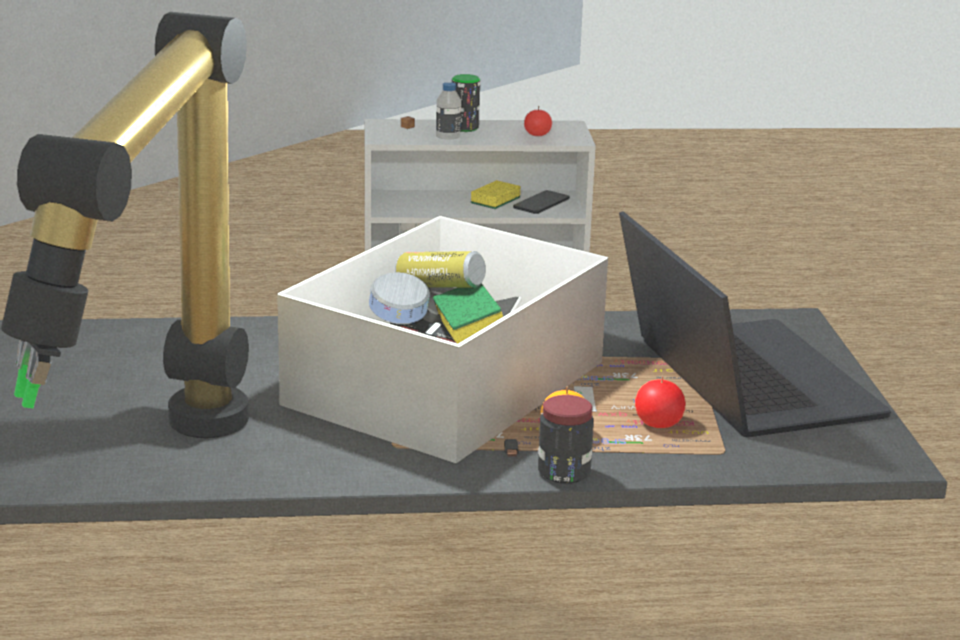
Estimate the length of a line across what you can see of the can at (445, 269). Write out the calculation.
Actual size ≈ 13.9 cm
Opposite edges: (395, 269), (485, 269)
Size in pixels = 485 - 395 = 90 px
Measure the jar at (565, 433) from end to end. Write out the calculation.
Actual size ≈ 11.4 cm
Opposite edges: (563, 483), (568, 395)
Size in pixels = √((568 - 563)² + (483 - 395)²) = 88 px
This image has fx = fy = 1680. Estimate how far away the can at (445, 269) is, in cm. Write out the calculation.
Depth = focal length · actual size / size in pixels = 1680 · 13.9 / 90 = 259.5 cm
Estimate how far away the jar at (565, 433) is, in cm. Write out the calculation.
Depth = focal length · actual size / size in pixels = 1680 · 11.4 / 88 = 217.6 cm
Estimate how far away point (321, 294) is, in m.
2.403
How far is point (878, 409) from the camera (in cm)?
240.6
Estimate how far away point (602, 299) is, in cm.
250.4
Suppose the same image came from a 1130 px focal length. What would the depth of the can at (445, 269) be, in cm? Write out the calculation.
Depth = focal length · actual size / size in pixels = 1130 · 13.9 / 90 = 174.5 cm
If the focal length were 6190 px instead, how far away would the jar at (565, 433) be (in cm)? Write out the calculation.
Depth = focal length · actual size / size in pixels = 6190 · 11.4 / 88 = 801.9 cm
